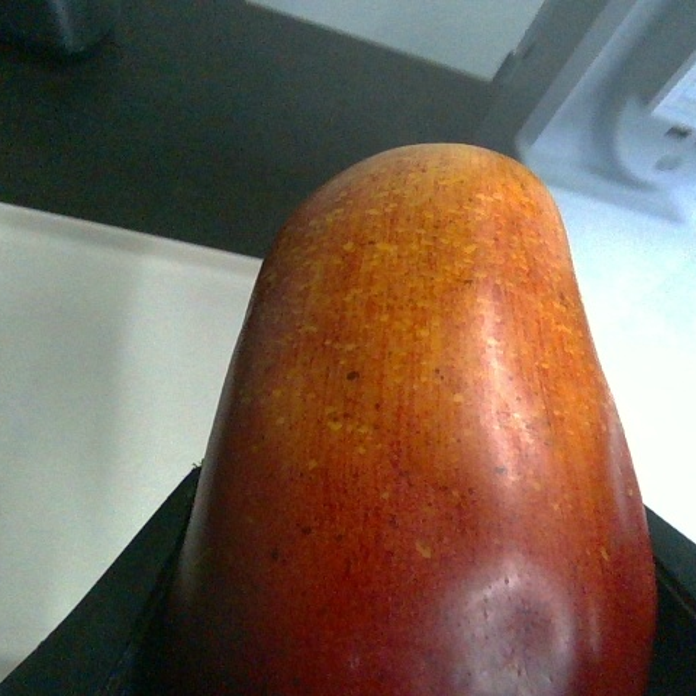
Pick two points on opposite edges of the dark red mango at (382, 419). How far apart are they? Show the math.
Real size ≈ 5.1 cm
Edge pixels: (218, 419), (618, 419)
Size in the image = 618 − 218 = 400 px
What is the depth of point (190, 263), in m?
0.325
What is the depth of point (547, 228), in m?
0.082
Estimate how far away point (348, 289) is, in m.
0.070
